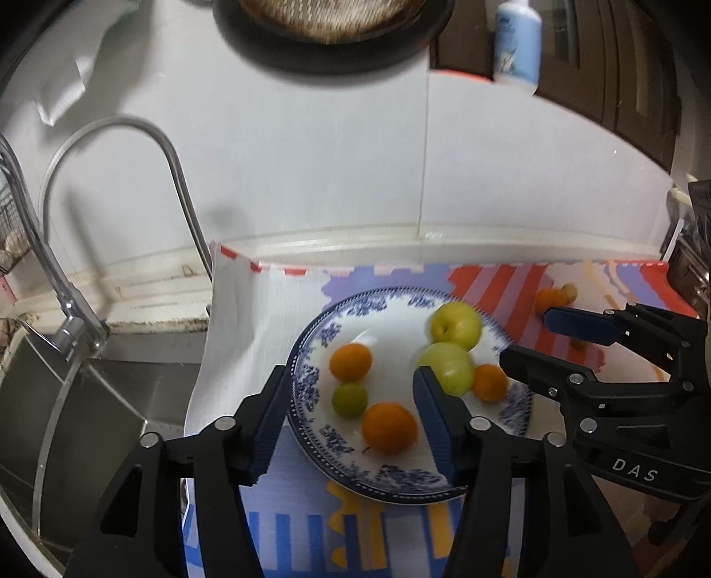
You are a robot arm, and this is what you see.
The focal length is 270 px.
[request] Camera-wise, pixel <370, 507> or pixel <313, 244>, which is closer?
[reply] pixel <370, 507>
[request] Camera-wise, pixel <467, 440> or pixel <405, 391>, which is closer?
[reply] pixel <467, 440>
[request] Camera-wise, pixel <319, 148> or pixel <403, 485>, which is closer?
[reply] pixel <403, 485>
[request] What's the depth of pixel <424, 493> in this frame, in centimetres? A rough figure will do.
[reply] 15 centimeters
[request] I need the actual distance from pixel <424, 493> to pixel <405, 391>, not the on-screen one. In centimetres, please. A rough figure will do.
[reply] 9 centimeters
